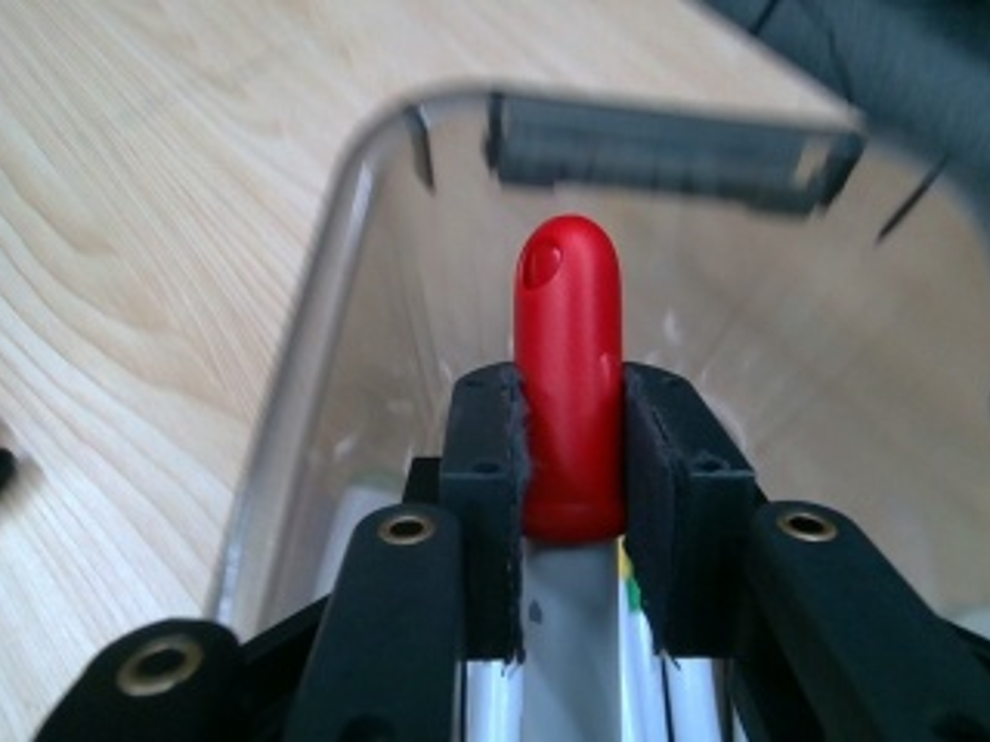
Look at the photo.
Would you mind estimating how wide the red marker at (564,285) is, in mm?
16 mm.
